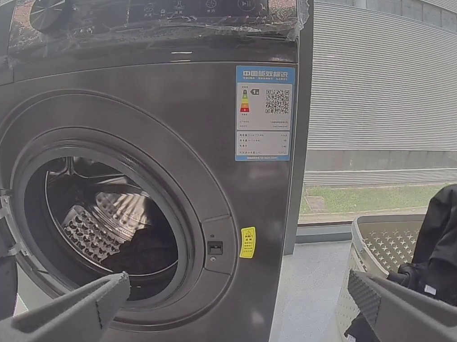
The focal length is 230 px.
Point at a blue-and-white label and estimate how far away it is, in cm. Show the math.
Position in the image: (264, 113)
Edge pixels: (263, 160), (265, 65)
Apparent size = √((265 - 263)² + (160 - 65)²) = 95 px
True size ≈ 11.1 cm
Depth = focal length · true size / apparent size = 230 · 11.1 / 95 = 26.9 cm
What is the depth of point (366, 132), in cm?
93.8
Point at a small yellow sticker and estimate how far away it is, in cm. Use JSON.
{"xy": [246, 243], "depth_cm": 31.9}
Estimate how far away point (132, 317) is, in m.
0.385
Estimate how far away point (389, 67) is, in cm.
84.6
